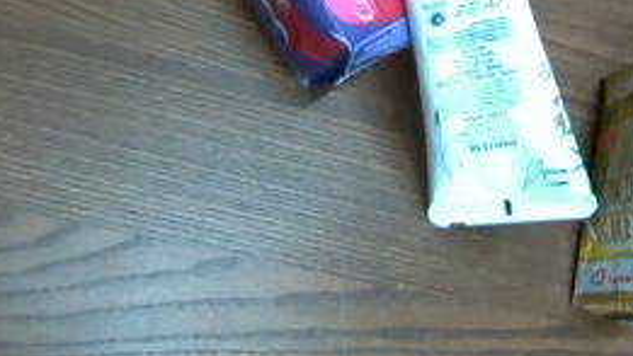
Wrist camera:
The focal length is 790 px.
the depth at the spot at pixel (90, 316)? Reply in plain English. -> The z-distance from the camera to the spot at pixel (90, 316) is 34.8 centimeters.
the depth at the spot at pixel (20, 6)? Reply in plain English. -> The z-distance from the camera to the spot at pixel (20, 6) is 37.1 centimeters.
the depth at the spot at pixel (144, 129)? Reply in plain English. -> The z-distance from the camera to the spot at pixel (144, 129) is 37.7 centimeters.
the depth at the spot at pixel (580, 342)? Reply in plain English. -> The z-distance from the camera to the spot at pixel (580, 342) is 42.8 centimeters.
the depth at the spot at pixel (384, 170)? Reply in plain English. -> The z-distance from the camera to the spot at pixel (384, 170) is 41.4 centimeters.
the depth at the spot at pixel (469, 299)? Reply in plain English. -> The z-distance from the camera to the spot at pixel (469, 299) is 41.3 centimeters.
